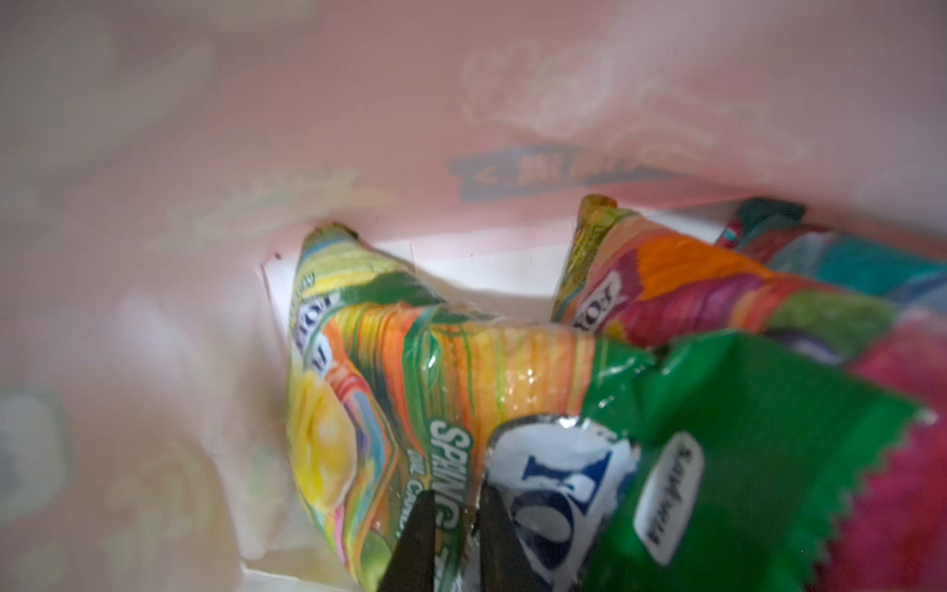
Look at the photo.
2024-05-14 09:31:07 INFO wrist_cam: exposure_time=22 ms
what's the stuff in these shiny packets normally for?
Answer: Eating as a snack
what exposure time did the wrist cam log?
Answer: The wrist cam logged an exposure time of 22 ms.
Are the gripper and the green packet at x=440, y=390 aligned to within 0.63 in? Answer yes or no.
Answer: No.
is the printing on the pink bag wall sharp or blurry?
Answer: Blurry and faint
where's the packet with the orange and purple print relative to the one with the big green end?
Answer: It's behind the green-ended packet, towards the right.
